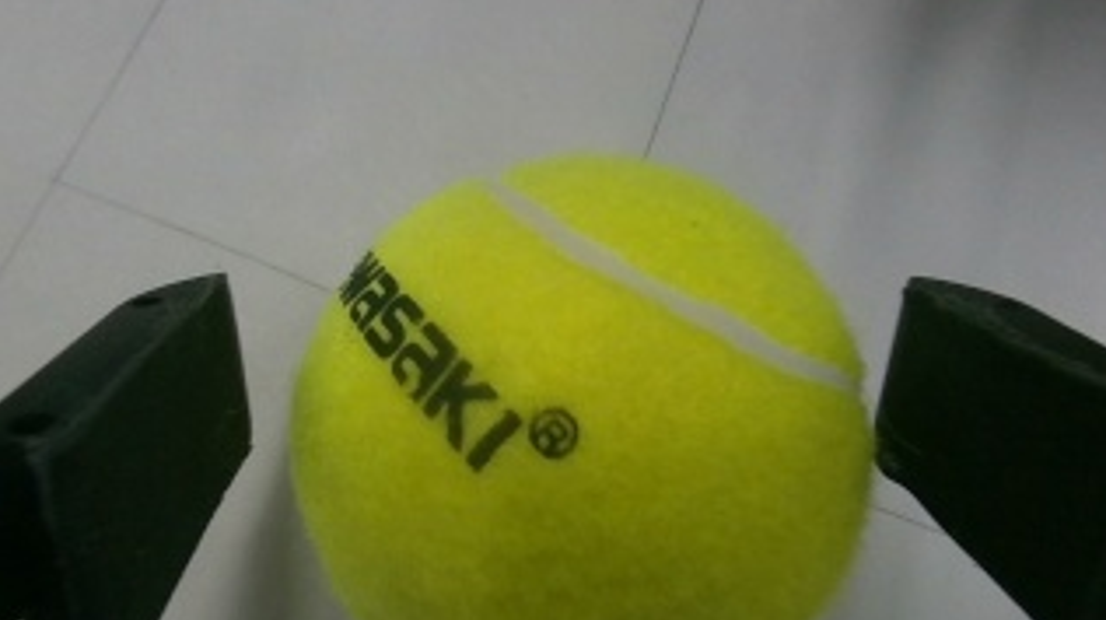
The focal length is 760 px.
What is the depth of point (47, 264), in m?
0.124
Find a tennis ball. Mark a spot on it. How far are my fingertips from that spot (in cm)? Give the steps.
Where the fingertips would meet: at (548, 349), depth ≈ 10.8 cm
Tennis ball: at (582, 429), depth ≈ 6.3 cm
Forward = object depth − fingertip depth = 6.3 − 10.8 = -4.5 cm
Right of the fingertips ≈ 0.1 cm
Down from the fingertips ≈ 0.9 cm
Total distance = √(forward² + right² + down²) = √((-4.5)² + 0.1² + 0.9²) = 4.6 cm
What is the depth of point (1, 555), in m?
0.064
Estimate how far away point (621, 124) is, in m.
0.146
